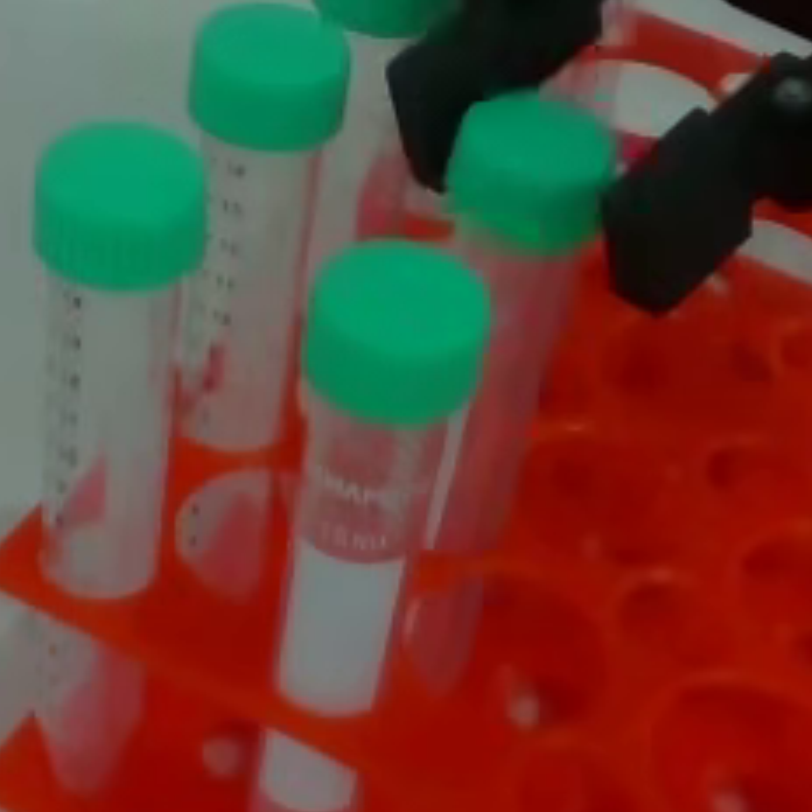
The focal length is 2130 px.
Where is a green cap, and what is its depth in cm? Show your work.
Position in the image: (397, 309)
Endpoints: (306, 334), (488, 334)
Size in pixels = 488 − 306 = 182 px
Real size ≈ 2.0 cm
Distance = focal length × real size / size in pixels = 2130 × 2.0 / 182 = 23.4 cm
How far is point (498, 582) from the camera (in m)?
0.308
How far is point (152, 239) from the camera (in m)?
0.243
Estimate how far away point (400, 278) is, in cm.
23.8
